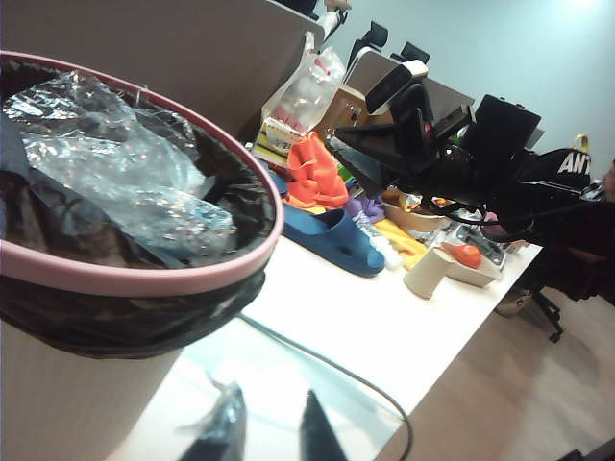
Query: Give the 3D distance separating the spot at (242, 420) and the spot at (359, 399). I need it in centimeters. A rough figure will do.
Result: 19 cm
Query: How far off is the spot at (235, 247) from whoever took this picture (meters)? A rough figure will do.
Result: 0.28 m
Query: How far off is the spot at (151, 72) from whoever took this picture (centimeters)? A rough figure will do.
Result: 78 cm
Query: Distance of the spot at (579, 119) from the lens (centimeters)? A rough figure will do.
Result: 410 cm
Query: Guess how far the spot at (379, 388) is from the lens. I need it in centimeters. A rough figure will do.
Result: 64 cm
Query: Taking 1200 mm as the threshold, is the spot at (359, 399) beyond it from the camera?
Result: nope
